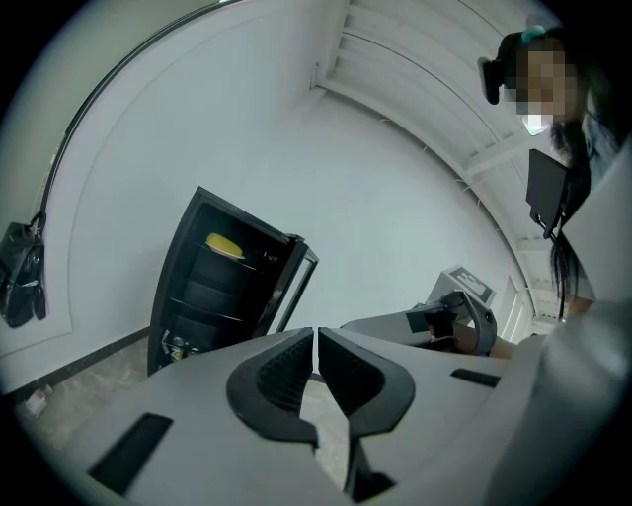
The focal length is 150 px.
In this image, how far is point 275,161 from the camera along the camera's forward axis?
1.147 m

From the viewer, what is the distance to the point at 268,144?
1.135 meters

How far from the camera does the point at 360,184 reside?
126.8cm

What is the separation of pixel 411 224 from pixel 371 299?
0.839m

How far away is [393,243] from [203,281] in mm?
1463

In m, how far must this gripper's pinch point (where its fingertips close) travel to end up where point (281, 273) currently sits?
0.426

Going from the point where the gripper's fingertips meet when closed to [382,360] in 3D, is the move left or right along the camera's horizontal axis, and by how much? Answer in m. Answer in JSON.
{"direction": "right", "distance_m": 0.024}

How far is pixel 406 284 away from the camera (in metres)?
1.316

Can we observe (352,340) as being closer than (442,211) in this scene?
Yes

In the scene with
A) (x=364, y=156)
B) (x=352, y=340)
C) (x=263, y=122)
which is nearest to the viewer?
(x=352, y=340)

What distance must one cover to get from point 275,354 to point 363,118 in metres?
2.091

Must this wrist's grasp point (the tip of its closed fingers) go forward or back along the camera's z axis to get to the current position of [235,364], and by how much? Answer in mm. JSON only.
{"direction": "back", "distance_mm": 54}

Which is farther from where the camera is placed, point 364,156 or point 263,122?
point 364,156

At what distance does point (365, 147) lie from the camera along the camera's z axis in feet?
4.241

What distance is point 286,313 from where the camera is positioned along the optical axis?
86.3cm

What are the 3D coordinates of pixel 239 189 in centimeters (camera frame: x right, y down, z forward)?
(-62.9, -52.2, 108.4)

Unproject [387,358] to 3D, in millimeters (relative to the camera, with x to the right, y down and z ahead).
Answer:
(35, 52, 61)

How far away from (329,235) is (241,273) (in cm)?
73.9

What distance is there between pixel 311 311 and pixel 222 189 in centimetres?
122.5

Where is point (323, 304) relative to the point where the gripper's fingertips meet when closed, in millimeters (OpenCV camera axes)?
(48, 383, 1107)

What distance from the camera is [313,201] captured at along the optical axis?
119.9 cm

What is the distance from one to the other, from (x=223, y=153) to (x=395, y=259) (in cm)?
171.3

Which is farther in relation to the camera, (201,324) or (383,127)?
(383,127)

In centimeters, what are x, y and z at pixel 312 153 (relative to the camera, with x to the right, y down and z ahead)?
(-3.8, -90.3, 120.5)

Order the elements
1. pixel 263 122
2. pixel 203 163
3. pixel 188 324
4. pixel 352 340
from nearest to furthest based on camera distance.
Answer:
pixel 352 340 < pixel 188 324 < pixel 203 163 < pixel 263 122

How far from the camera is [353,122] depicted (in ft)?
4.218

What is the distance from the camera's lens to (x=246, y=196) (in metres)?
1.100
